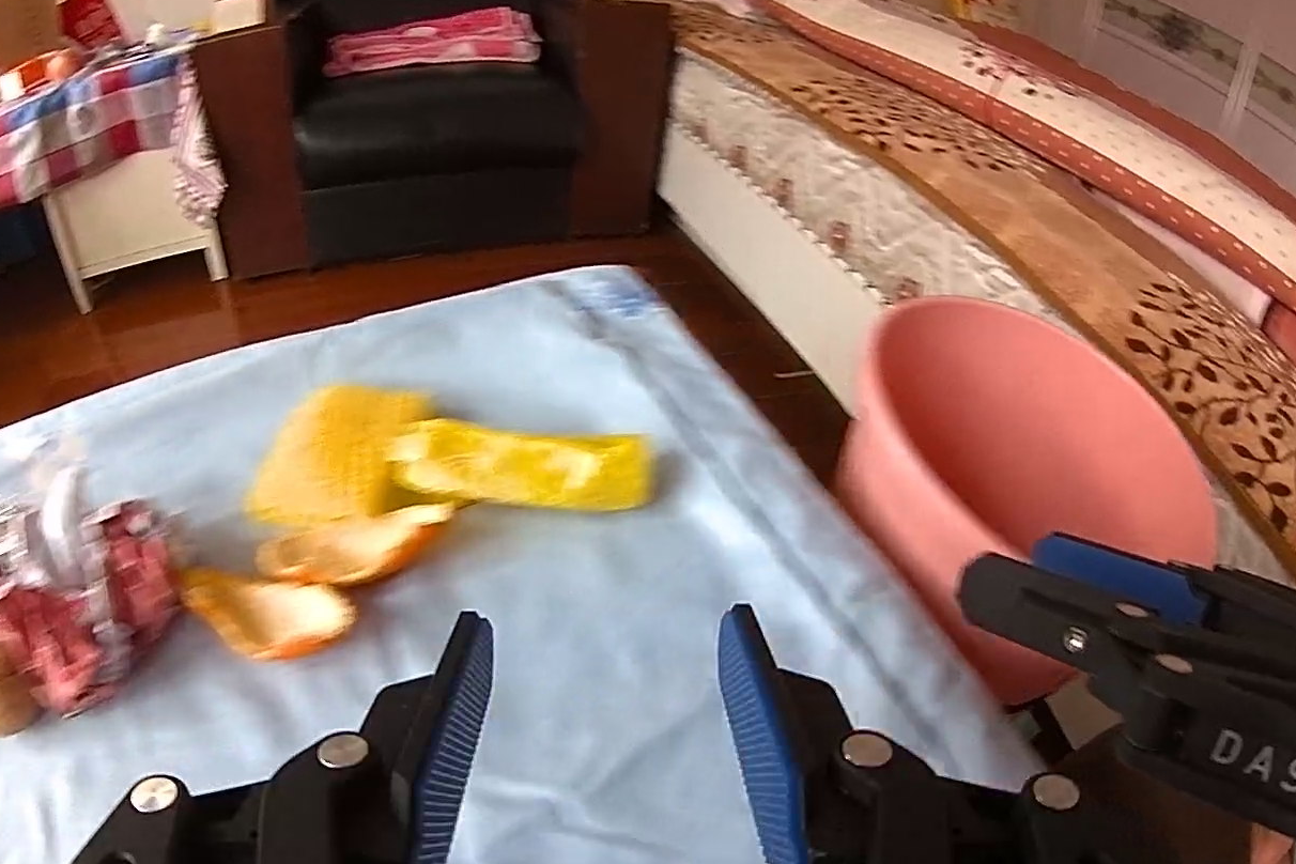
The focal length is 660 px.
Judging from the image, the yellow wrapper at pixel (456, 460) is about 10 cm long.
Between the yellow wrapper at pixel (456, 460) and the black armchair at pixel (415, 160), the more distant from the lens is the black armchair.
